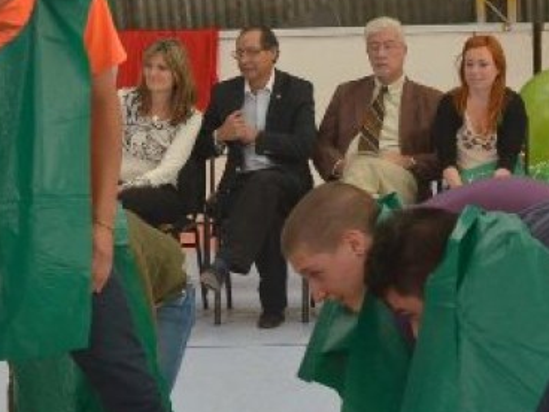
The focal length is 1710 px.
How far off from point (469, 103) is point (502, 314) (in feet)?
14.0

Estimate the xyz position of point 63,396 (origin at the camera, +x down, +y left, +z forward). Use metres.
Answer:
(0.37, 0.41, 3.41)

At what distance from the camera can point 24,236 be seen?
2956mm

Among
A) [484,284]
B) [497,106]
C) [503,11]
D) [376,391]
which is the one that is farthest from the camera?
[503,11]

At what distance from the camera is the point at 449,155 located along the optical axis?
6.30 m

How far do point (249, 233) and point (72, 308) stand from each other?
3424 millimetres

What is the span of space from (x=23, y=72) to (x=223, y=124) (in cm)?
367

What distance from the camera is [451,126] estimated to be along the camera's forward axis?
6.32 metres

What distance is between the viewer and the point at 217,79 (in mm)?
9541

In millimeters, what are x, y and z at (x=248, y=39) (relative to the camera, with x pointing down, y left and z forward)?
(-640, 100, 6583)

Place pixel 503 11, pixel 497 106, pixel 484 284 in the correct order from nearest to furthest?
pixel 484 284 < pixel 497 106 < pixel 503 11

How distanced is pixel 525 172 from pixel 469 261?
14.3 feet

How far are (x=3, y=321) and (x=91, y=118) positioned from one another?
393 millimetres

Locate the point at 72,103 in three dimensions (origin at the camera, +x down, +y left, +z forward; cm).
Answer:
(-18, 35, 299)

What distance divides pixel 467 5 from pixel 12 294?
7288mm

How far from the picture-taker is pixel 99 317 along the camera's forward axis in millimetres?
3065

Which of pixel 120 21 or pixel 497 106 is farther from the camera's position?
pixel 120 21

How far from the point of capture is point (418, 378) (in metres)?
2.25

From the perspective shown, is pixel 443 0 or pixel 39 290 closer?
pixel 39 290

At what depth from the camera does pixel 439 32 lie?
9.59 metres

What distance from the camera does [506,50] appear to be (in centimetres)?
952

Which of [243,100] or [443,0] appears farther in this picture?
[443,0]

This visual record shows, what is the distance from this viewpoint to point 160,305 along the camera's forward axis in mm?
3767
